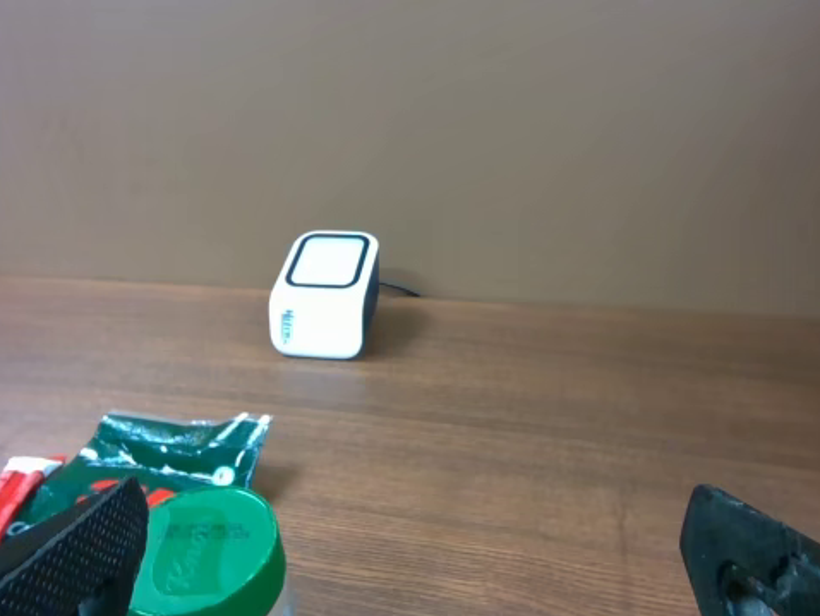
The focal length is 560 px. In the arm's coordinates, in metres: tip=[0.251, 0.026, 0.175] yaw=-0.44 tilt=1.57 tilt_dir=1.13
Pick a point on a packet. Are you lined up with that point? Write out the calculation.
Packet: at (201, 453)
Where the gripper would land if it went straight down: below the picture
Error right in the picture ~ -0.143 m
Error up in the picture ~ 0.221 m
Picture right, in the arm's axes = (cos(yaw), sin(yaw)) = (cos(-0.44), sin(-0.44)) = (0.905, -0.426)
Picture up, in the arm's axes = (-sin(yaw), cos(yaw)) = (0.426, 0.905)
Move = error right * picture right + error up * picture up = -0.143 * (0.905, -0.426) + 0.221 * (0.426, 0.905) = (-0.035, 0.261) m
Target = tip + move = (0.251, 0.026) + (-0.035, 0.261) = (0.216, 0.287) m
Length of the move = sqrt((-0.035)**2 + 0.261**2) = 0.263 m
Lined up (within 0.02 m)? 0.263 >= 0.02, so no
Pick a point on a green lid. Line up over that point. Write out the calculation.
Green lid: at (211, 573)
Where the gripper would land if it went straight down: below the picture
Error right in the picture ~ -0.080 m
Error up in the picture ~ 0.080 m
Picture right, in the arm's axes = (cos(yaw), sin(yaw)) = (cos(-0.44), sin(-0.44)) = (0.905, -0.426)
Picture up, in the arm's axes = (-sin(yaw), cos(yaw)) = (0.426, 0.905)
Move = error right * picture right + error up * picture up = -0.080 * (0.905, -0.426) + 0.080 * (0.426, 0.905) = (-0.038, 0.106) m
Target = tip + move = (0.251, 0.026) + (-0.038, 0.106) = (0.213, 0.132) m
Length of the move = sqrt((-0.038)**2 + 0.106**2) = 0.113 m
Lined up before moving (within 0.02 m)? 0.113 >= 0.02, so no
